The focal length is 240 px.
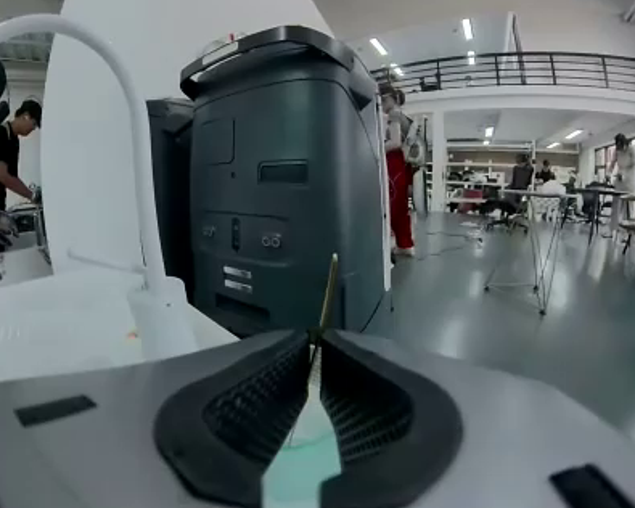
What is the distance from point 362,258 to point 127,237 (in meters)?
0.626

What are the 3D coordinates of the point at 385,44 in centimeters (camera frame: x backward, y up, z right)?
(-437.2, 493.6, 166.9)

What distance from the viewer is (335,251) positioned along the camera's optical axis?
0.545 metres

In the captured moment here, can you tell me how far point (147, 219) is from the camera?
0.171 metres

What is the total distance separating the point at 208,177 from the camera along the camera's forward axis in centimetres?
61.3

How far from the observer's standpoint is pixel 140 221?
171 millimetres

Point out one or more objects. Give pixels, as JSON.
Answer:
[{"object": "cup", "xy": [296, 476]}, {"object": "spoon", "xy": [330, 286]}]

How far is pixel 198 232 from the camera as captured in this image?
689 mm

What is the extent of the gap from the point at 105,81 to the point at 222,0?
157.0 centimetres

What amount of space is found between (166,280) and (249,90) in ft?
1.664

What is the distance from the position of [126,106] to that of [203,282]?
0.547 m

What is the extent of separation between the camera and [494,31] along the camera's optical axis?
3066 millimetres

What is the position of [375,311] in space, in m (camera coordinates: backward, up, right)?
(-0.768, -0.184, 0.184)

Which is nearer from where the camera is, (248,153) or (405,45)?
(248,153)

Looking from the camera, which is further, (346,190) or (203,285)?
(203,285)

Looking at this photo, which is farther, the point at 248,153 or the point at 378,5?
the point at 378,5

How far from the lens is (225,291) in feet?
2.216

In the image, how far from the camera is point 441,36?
368.2cm
